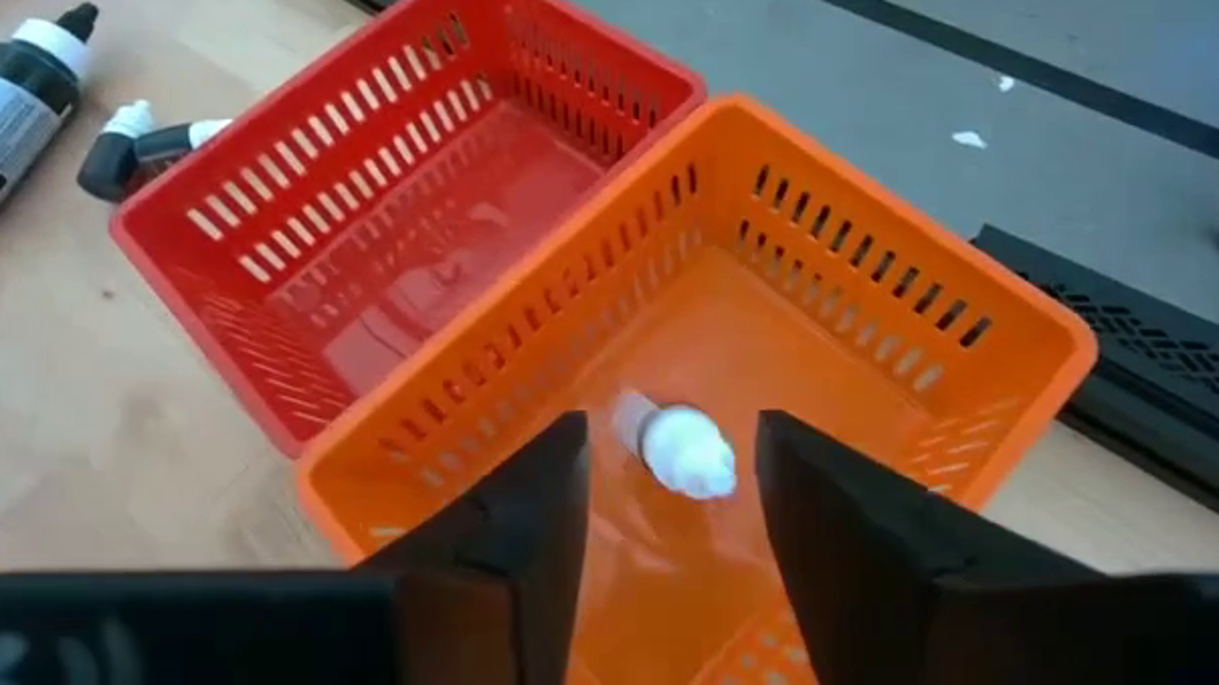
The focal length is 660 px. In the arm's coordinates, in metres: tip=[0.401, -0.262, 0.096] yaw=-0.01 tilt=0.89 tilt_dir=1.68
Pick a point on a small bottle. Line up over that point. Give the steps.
Small bottle: at (670, 435)
Where the gripper would land: (690, 544)
Error right in the picture ≈ -0.003 m
Error up in the picture ≈ 0.023 m
Picture right, in the arm's axes = (cos(yaw), sin(yaw)) = (cos(-0.01), sin(-0.01)) = (1.000, -0.010)
Picture up, in the arm's axes = (-sin(yaw), cos(yaw)) = (0.010, 1.000)
Move = error right × picture right + error up × picture up = -0.003 × (1.000, -0.010) + 0.023 × (0.010, 1.000) = (-0.003, 0.023) m
Goal = tip + move = (0.401, -0.262) + (-0.003, 0.023) = (0.398, -0.239) m
Length of the move = √((-0.003)² + 0.023²) = 0.023 m
Lined up before the move (within 0.02 m)? 0.023 ≥ 0.02, so no
